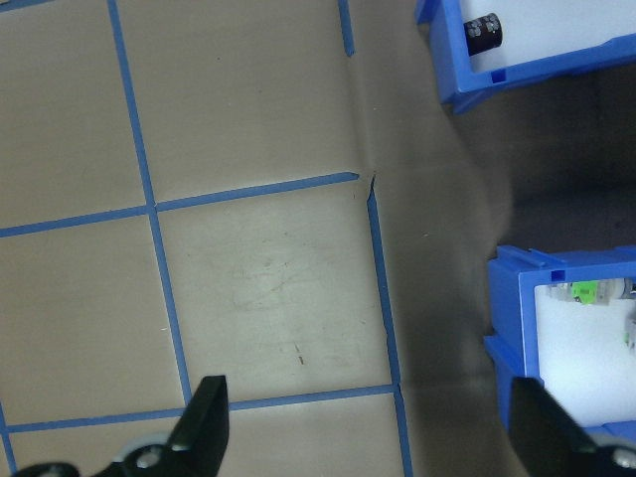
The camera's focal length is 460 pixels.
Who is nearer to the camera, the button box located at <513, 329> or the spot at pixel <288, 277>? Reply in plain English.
When the button box located at <513, 329> and the spot at pixel <288, 277> are compared by distance to the camera, the closer is the button box located at <513, 329>.
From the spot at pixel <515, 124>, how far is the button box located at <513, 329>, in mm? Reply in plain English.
A string stretched from the spot at pixel <515, 124> to the button box located at <513, 329> would measure 208 mm.
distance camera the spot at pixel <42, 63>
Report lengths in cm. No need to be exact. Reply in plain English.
Seen from the camera, the spot at pixel <42, 63> lies at a depth of 51 cm.
